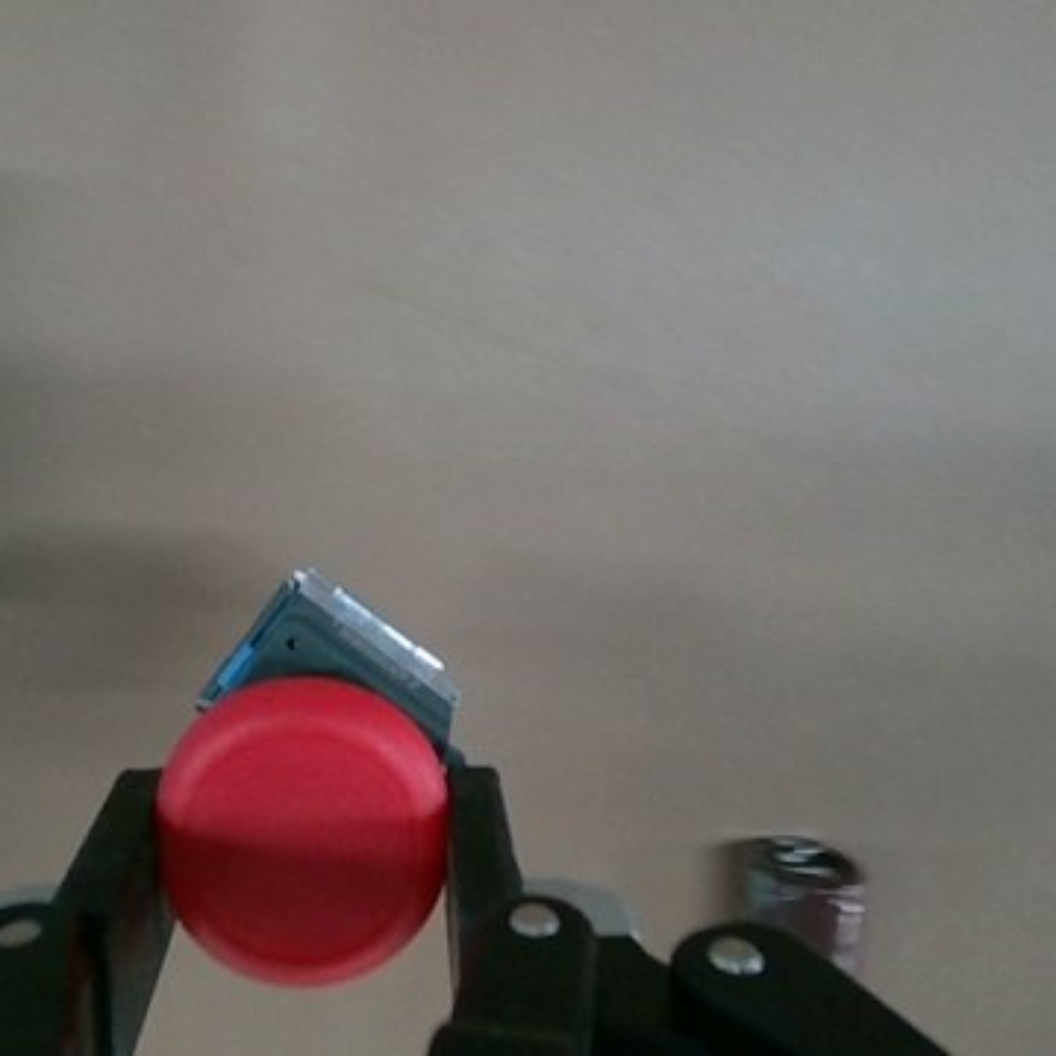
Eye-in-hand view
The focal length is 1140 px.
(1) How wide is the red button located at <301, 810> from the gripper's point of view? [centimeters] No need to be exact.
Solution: 4 centimeters
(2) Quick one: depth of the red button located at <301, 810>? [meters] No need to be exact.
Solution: 0.14 meters
